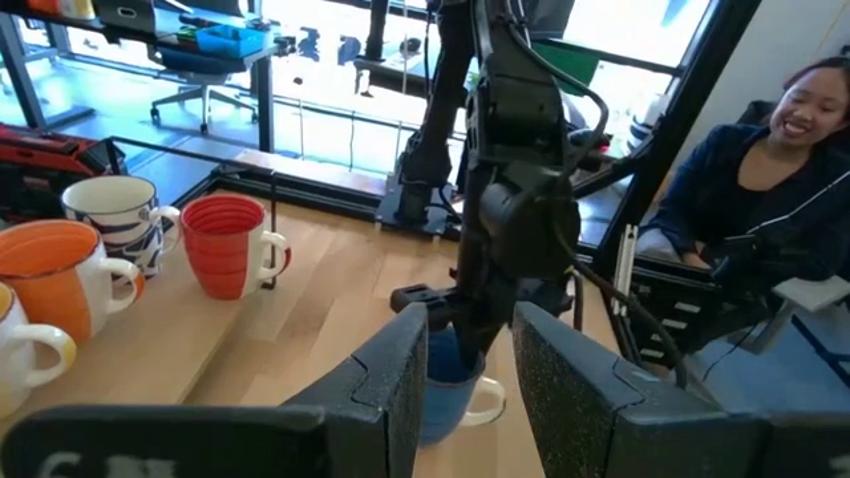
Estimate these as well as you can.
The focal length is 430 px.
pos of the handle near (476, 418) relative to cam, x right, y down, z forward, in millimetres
(53, 198, 483)
